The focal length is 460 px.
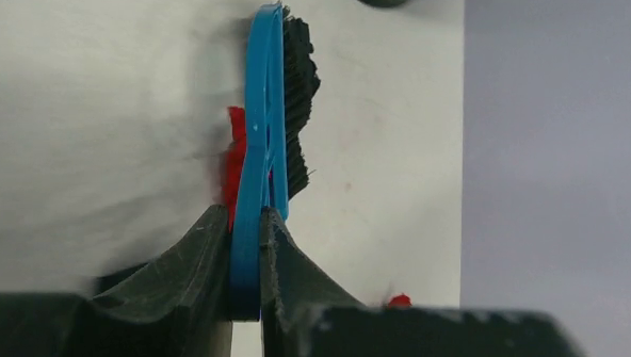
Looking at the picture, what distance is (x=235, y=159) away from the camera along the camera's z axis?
21.4cm

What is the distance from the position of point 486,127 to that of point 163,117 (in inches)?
16.69

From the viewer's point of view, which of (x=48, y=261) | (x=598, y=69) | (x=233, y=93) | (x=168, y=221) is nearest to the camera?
(x=48, y=261)

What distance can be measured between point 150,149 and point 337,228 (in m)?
0.148

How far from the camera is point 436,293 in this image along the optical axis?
17.57 inches

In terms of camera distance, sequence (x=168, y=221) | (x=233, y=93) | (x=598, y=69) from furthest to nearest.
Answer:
(x=598, y=69), (x=233, y=93), (x=168, y=221)

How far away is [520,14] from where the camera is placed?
1.599 feet

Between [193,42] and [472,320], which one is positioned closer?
[472,320]

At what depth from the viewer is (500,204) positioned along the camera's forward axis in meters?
0.532

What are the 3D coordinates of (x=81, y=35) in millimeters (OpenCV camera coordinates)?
(-81, -50, 150)

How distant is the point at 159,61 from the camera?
178mm

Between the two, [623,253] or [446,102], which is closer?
[446,102]

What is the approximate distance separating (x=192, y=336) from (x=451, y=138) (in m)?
0.414

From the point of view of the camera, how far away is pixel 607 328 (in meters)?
0.496

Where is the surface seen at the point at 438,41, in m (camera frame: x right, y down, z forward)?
(0.104, -0.118, 0.406)

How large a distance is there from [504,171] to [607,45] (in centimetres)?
15.0

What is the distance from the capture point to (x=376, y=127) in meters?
0.328

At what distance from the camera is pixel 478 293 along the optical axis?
56.2 centimetres

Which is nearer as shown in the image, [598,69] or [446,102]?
[446,102]

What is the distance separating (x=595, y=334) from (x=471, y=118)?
9.83 inches

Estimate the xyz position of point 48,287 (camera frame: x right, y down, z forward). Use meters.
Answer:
(-0.091, 0.037, 0.149)

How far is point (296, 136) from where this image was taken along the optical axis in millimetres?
238
